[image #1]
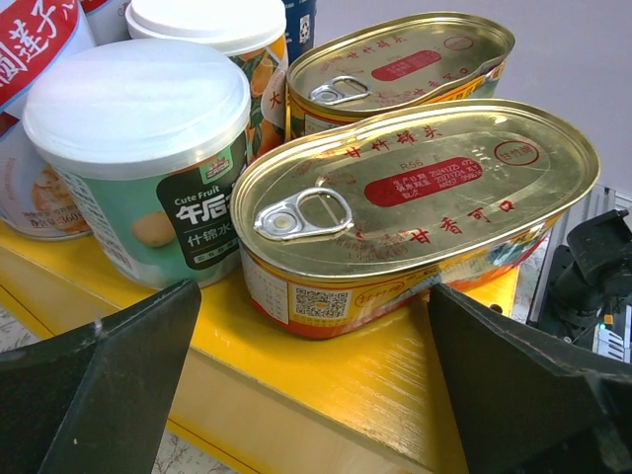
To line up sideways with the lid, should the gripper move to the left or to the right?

left

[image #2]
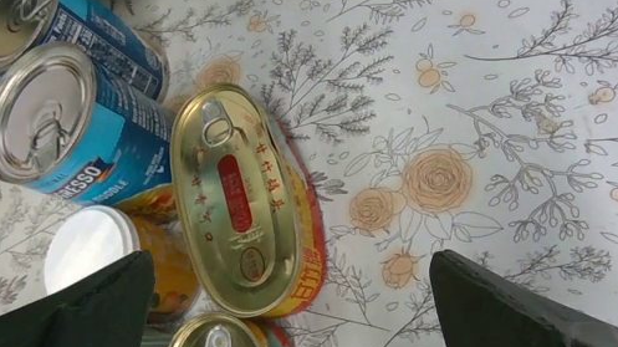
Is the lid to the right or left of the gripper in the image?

left

